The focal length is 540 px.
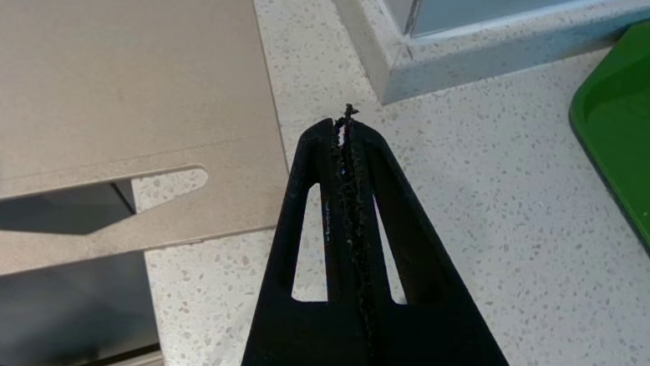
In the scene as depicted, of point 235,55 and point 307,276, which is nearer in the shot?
point 307,276

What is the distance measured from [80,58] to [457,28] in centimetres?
26.4

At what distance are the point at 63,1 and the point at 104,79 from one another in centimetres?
8.7

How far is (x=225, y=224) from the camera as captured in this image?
1.054 ft

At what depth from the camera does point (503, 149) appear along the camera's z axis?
35.5cm

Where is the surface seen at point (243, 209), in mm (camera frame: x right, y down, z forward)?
(-51, 16, 327)

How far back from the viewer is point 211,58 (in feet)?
1.241

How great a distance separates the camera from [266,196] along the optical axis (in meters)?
0.333

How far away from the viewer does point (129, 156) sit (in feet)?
1.129

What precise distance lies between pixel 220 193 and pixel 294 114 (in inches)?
2.97

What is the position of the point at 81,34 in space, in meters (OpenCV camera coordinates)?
(-0.183, -0.111, 0.386)

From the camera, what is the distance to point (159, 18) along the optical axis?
15.44 inches

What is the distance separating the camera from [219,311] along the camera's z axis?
299mm

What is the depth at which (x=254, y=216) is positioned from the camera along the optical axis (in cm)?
32.5

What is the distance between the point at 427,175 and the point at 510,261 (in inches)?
2.77

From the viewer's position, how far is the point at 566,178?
34.9cm

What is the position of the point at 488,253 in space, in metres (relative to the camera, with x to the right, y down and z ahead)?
(0.095, 0.041, 0.325)

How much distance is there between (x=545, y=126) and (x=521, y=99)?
0.081 feet

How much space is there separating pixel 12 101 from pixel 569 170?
0.378 metres
